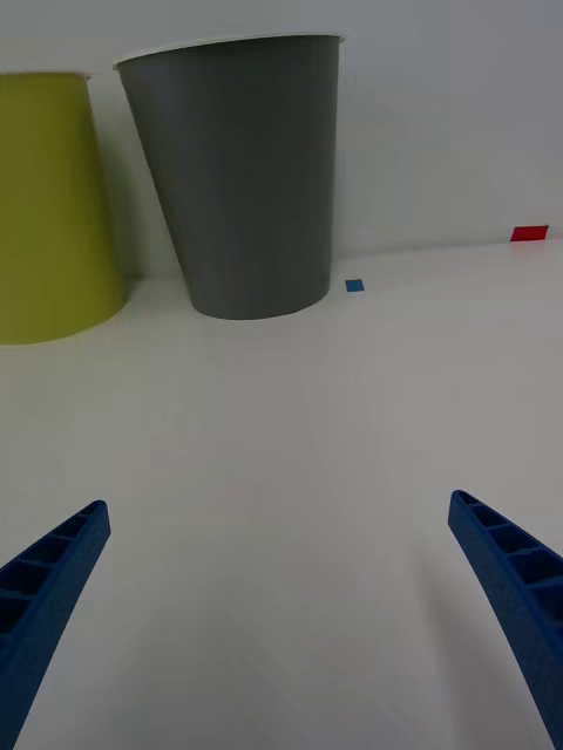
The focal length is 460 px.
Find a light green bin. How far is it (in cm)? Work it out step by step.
Pixel: (53, 206)
Opposite edges: (66, 73), (66, 336)
Size in the image = 336 − 73 = 263 px
Actual size ≈ 23.6 cm
Distance = focal length × actual size ÷ size in the image = 460 × 23.6 ÷ 263 = 41.3 cm
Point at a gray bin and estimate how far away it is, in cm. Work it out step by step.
Pixel: (241, 177)
Opposite edges: (227, 39), (243, 319)
Size in the image = √((243 − 227)² + (319 − 39)²) = 280 px
Actual size ≈ 22.7 cm
Distance = focal length × actual size ÷ size in the image = 460 × 22.7 ÷ 280 = 37.3 cm
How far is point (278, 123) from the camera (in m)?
0.366
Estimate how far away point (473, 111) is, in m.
0.521
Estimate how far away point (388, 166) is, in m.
0.550
